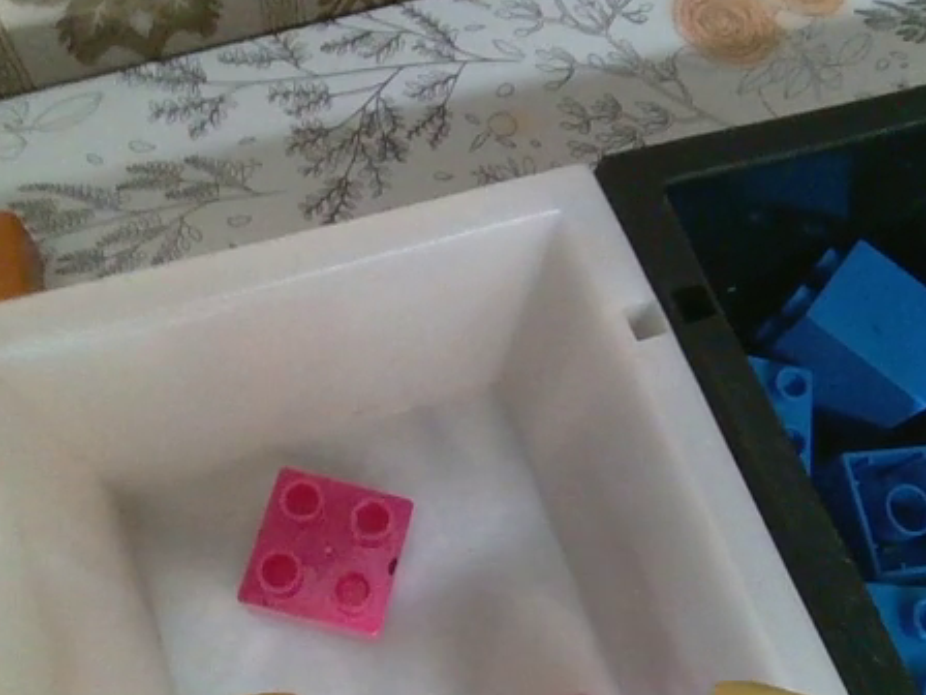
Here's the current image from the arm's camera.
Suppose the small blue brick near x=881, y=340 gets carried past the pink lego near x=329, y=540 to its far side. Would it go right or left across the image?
left
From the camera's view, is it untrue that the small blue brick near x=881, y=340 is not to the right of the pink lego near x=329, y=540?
yes
